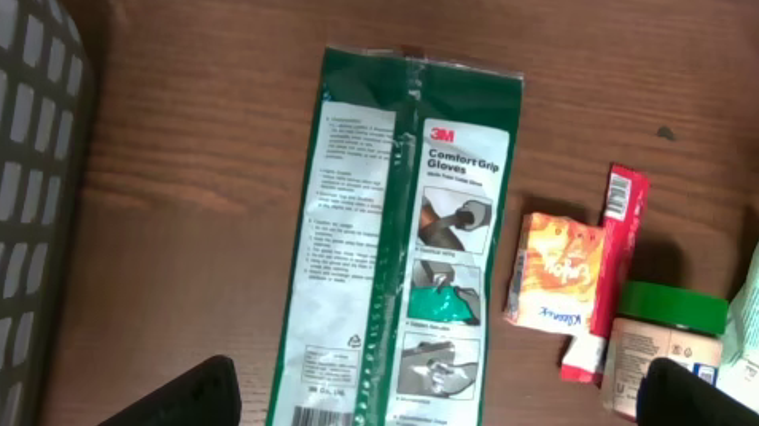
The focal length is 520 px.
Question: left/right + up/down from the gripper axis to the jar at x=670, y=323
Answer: The sideways and vertical offset from the gripper's axis to the jar at x=670, y=323 is 5.6 in right and 5.1 in down.

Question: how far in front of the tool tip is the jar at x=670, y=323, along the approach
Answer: In the gripper's forward direction, the gap from the tips to the jar at x=670, y=323 measures 7.0 in.

